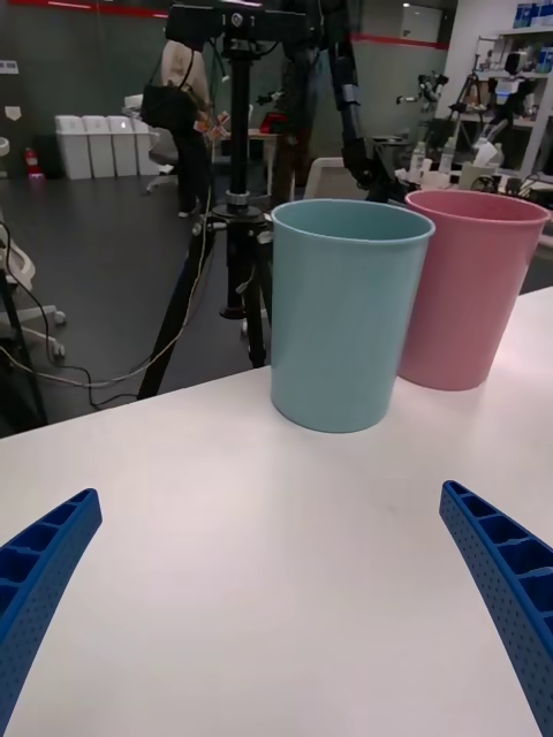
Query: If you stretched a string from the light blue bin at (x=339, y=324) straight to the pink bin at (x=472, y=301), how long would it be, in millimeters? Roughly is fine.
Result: 193 mm
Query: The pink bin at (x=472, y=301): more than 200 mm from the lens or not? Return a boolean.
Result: true
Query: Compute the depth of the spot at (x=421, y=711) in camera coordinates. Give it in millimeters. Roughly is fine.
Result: 285 mm
